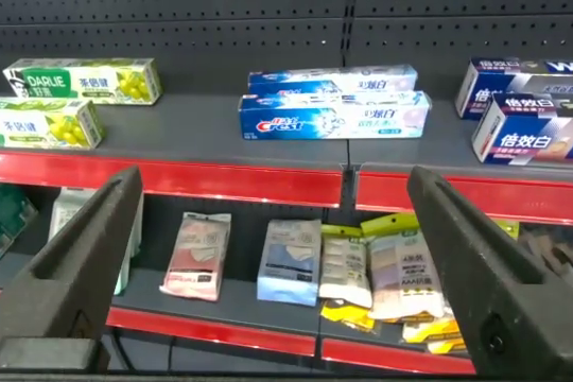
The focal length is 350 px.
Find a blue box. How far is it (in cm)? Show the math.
Location: (382, 115)
Endpoints: (240, 117), (427, 114)
Apparent size = √((427 − 240)² + (117 − 114)²) = 187 px
True size ≈ 19.5 cm
Distance from the camera = focal length × true size / apparent size = 350 × 19.5 / 187 = 36.5 cm
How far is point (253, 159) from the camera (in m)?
0.377
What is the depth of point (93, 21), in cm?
61.3
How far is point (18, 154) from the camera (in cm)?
42.1
